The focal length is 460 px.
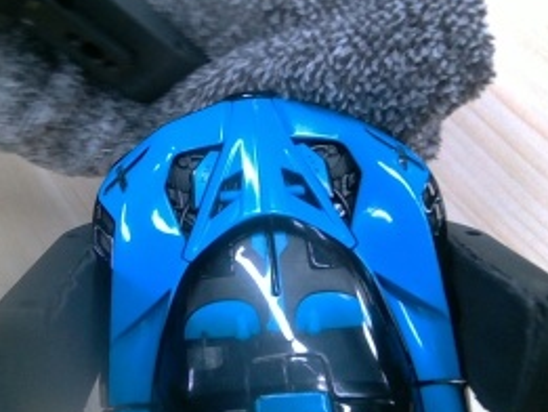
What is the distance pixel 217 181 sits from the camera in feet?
0.25

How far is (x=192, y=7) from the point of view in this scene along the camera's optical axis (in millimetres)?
111

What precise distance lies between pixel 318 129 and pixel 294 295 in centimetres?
3.0

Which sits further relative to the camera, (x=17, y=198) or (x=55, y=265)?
(x=17, y=198)

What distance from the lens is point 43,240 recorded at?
0.18 metres

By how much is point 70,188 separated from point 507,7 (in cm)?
22.6

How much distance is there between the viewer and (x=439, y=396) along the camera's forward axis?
0.07m

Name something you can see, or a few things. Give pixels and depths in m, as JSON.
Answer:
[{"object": "blue toy car", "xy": [269, 293], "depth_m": 0.070}]

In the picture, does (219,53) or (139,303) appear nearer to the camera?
(139,303)

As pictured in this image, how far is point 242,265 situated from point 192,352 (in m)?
0.01

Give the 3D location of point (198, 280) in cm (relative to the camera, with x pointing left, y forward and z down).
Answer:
(1.2, 7.0, 1.2)

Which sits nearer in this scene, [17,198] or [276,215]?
[276,215]

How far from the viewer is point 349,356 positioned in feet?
0.22

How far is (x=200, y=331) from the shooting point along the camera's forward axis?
0.221 ft

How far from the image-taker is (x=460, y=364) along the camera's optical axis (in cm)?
7.2

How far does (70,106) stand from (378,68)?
3.06 inches

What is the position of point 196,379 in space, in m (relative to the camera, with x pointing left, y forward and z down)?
(0.011, 0.065, 0.025)

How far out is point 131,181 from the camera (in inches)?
2.96
